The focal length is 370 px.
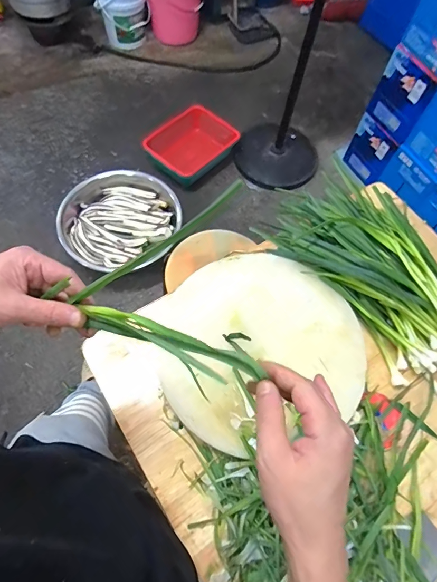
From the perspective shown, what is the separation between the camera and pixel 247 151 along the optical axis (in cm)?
176.1

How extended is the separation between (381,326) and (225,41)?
2.064 m

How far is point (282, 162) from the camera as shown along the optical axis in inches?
69.23

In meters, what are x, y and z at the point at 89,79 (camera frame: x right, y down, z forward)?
(-0.679, -1.112, 1.973)

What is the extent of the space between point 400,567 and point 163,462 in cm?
38.8

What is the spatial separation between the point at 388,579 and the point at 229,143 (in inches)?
64.92

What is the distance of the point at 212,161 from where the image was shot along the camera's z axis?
1.747 meters

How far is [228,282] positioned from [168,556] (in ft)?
1.406

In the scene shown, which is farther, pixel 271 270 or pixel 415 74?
pixel 415 74

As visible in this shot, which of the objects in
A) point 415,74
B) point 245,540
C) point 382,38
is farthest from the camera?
point 382,38

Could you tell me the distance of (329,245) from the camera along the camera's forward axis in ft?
2.356

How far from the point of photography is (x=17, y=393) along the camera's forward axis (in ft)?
4.413

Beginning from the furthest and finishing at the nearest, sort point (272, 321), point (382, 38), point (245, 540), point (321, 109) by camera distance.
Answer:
1. point (382, 38)
2. point (321, 109)
3. point (272, 321)
4. point (245, 540)

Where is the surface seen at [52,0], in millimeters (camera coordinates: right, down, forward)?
(-828, -1453, 1872)

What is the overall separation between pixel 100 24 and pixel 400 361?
2.557 metres

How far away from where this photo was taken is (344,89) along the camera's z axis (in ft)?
6.163

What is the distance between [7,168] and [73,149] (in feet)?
1.035

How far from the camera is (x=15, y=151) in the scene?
1.800 meters

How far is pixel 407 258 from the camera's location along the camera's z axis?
0.671 metres

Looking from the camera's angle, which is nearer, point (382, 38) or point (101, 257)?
point (101, 257)

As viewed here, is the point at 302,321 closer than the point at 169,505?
No

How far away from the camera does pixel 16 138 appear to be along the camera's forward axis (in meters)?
1.811

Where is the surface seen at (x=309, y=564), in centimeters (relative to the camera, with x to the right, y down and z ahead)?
(6.2, 18.6, 25.5)
